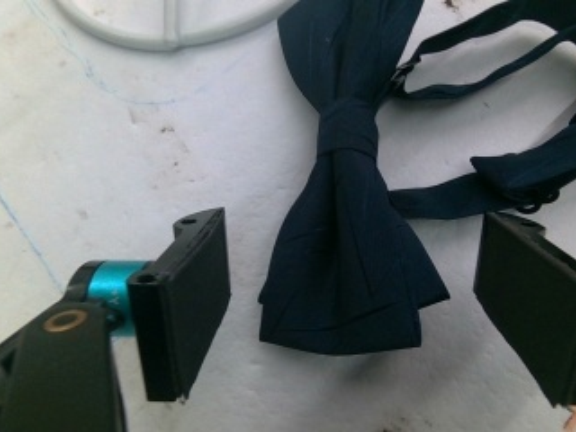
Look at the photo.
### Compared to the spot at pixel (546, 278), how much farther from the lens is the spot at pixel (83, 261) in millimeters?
69

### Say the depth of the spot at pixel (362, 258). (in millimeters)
95

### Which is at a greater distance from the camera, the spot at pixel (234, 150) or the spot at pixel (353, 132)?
spot at pixel (234, 150)

